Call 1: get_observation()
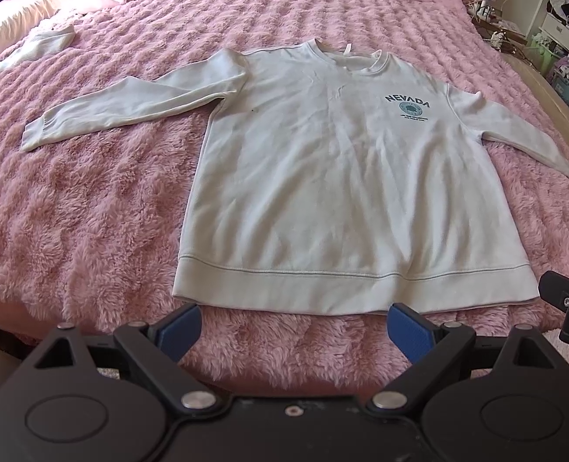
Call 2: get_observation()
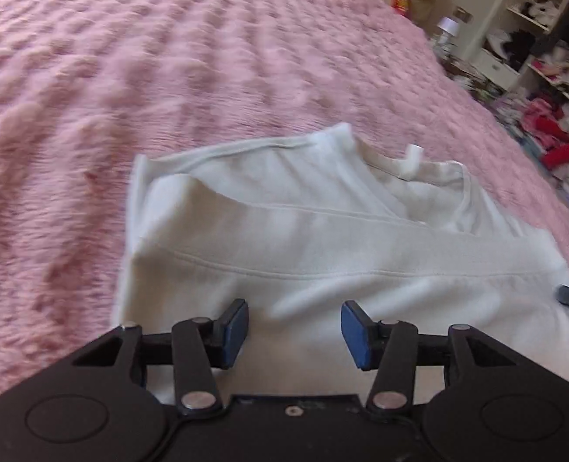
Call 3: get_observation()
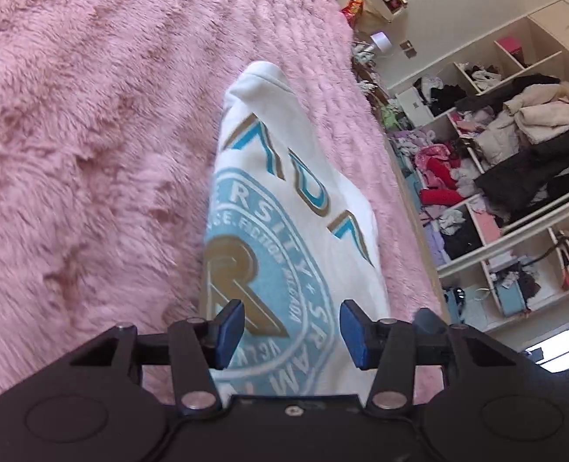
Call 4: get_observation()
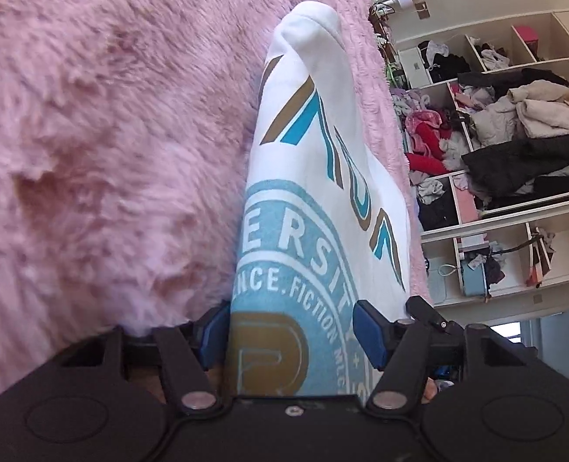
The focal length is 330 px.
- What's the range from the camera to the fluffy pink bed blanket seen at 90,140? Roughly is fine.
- 9cm or so.
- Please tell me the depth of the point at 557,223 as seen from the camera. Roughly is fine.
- Looks like 161cm.
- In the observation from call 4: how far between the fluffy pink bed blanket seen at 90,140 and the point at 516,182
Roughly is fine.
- Roughly 212cm in a straight line.
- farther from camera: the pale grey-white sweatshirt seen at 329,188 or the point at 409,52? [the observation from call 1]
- The point at 409,52, I'd say.
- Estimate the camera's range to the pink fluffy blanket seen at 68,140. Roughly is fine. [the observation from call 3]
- 15cm or so.
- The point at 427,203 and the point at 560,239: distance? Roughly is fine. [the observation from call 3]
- Approximately 98cm.
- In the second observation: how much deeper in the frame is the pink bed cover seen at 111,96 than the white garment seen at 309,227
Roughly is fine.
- The pink bed cover seen at 111,96 sits 5cm further back.
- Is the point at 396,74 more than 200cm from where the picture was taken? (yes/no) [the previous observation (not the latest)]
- Yes.
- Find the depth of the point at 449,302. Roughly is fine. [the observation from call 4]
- 221cm.
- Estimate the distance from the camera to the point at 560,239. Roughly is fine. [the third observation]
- Somewhere near 148cm.
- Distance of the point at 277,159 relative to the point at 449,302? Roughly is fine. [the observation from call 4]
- About 247cm, straight-line.
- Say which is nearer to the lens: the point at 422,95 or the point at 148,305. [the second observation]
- The point at 148,305.
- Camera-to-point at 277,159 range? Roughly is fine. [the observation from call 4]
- 15cm.
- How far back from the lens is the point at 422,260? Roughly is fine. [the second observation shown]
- Maybe 22cm.
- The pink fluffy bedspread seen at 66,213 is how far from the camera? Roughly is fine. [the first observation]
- 38cm, roughly.
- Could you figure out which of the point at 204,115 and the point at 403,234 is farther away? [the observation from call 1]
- That's the point at 204,115.
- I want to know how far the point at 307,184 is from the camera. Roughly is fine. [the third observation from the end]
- It's about 24cm away.
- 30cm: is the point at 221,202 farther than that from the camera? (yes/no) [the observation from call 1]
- Yes.
